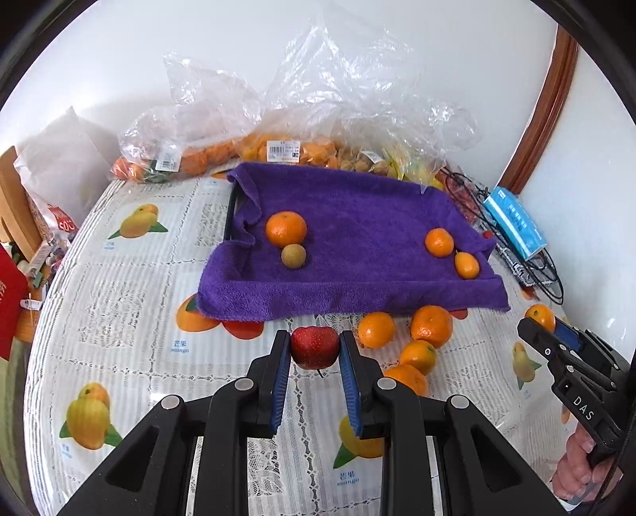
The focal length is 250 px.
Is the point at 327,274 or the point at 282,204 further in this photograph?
the point at 282,204

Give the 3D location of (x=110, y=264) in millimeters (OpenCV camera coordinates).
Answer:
(-230, -12, 206)

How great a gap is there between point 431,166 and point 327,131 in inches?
6.62

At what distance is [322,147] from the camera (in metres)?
0.360

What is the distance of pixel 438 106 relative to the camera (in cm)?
20.8

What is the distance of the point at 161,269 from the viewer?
0.218 metres

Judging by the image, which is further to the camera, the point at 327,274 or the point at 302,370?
the point at 327,274

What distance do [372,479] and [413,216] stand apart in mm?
353

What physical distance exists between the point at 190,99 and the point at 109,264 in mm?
220

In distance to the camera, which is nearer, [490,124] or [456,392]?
[456,392]

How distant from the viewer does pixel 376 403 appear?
0.070m

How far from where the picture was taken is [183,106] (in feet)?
0.717

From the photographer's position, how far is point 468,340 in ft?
0.773

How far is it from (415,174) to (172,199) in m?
0.362

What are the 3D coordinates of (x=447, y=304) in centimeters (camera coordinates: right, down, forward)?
(15.0, 3.2, 24.6)

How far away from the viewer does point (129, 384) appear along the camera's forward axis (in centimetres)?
14.5

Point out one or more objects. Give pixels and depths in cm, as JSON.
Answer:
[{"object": "purple towel", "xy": [357, 246], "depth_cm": 28.5}, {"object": "worktop", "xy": [119, 301], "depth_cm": 18.5}, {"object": "red fruit", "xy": [313, 346], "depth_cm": 10.4}]

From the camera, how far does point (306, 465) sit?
13.9 centimetres
